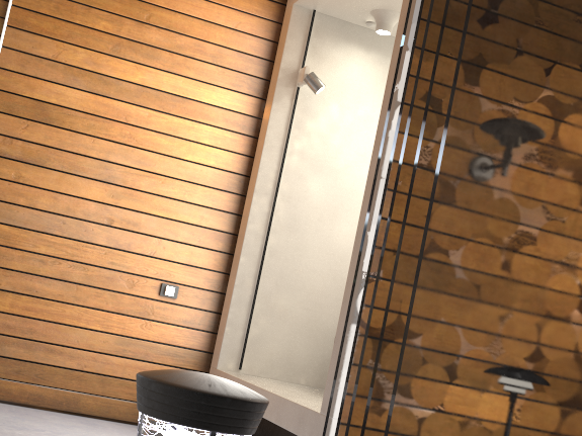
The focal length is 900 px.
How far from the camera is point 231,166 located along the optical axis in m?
5.99

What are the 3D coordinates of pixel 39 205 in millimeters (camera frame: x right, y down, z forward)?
(-1569, -77, 5535)

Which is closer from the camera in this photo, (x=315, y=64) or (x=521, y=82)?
(x=521, y=82)

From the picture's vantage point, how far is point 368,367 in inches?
59.3

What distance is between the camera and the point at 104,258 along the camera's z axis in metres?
5.66

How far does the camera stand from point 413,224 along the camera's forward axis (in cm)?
148

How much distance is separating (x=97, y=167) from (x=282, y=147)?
47.8 inches

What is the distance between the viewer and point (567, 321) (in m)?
1.49

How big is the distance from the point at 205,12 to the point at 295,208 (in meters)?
1.43

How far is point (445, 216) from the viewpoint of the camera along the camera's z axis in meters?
1.42

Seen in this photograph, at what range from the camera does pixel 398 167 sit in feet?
5.10

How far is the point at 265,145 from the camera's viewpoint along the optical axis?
5.89 meters

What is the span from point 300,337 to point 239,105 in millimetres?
1598

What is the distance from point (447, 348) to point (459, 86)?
1.35ft

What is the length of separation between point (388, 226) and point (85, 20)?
15.0 feet

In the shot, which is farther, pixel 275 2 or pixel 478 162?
pixel 275 2

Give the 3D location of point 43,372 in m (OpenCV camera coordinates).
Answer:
(-1.55, 0.97, 5.49)

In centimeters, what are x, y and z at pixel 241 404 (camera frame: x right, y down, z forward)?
(-9, 35, 167)

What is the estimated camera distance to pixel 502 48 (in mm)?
1465

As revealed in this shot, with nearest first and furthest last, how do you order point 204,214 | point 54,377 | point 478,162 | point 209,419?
1. point 478,162
2. point 209,419
3. point 54,377
4. point 204,214

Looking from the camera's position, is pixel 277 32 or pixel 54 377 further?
pixel 277 32

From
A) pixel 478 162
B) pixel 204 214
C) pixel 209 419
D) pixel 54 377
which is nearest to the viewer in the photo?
pixel 478 162

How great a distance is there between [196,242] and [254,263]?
1.35 feet
